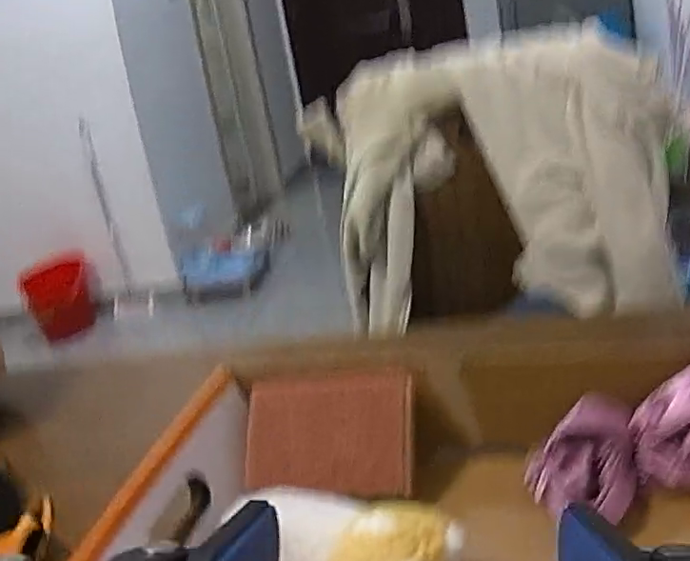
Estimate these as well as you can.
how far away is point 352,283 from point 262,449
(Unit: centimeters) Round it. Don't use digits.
Seventy-three centimetres.
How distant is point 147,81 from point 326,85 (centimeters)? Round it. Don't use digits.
Two hundred four centimetres.
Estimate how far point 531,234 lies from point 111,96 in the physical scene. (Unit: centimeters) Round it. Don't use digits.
Two hundred thirteen centimetres.
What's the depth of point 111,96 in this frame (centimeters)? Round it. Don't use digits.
Two hundred sixty-six centimetres.
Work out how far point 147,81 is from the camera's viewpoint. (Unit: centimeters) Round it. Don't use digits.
Two hundred seventy-nine centimetres.
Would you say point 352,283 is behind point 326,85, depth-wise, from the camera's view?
No.
